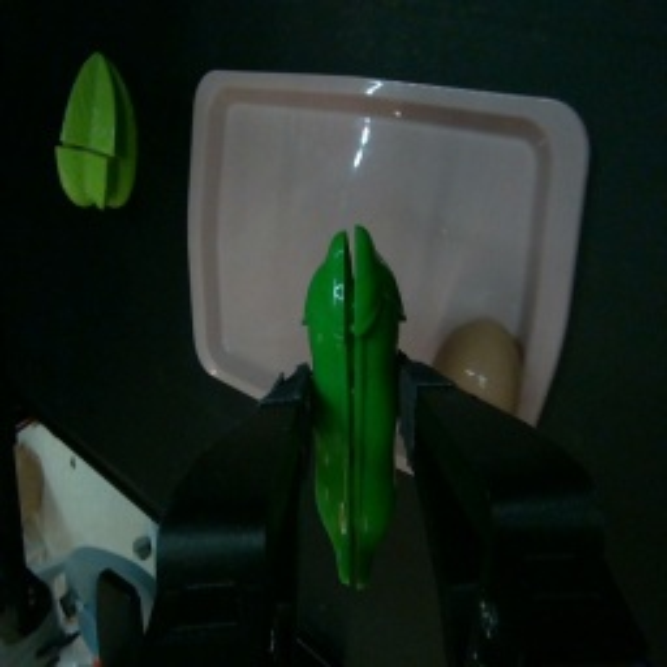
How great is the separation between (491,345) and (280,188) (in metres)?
0.141

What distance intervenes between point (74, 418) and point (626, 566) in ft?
1.547

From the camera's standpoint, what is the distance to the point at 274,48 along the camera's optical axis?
0.232m

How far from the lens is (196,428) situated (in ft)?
1.065

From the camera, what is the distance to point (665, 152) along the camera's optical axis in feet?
0.500

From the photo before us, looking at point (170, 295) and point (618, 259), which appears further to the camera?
point (170, 295)

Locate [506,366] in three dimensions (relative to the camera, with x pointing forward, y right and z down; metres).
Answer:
(0.170, 0.072, 0.010)

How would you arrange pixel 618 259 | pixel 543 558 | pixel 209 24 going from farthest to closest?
pixel 209 24
pixel 618 259
pixel 543 558

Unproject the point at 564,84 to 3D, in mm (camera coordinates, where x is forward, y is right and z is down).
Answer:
(165, 94, -77)

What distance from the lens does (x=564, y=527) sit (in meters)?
0.061

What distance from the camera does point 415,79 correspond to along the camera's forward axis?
7.74 inches

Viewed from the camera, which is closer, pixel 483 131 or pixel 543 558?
pixel 543 558

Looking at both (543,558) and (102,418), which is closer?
(543,558)

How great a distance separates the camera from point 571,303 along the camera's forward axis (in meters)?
0.177

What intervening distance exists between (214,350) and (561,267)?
21.9cm

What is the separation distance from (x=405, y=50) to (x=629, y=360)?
14.5 centimetres

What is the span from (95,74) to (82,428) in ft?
0.878

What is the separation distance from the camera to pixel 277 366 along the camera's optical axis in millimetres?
271

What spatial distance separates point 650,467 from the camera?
0.173 metres

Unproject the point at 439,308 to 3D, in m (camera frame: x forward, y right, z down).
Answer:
(0.205, 0.053, -0.010)

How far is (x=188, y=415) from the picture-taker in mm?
327

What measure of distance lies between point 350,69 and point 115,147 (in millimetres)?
175

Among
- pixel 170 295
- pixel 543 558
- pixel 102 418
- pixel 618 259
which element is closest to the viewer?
pixel 543 558
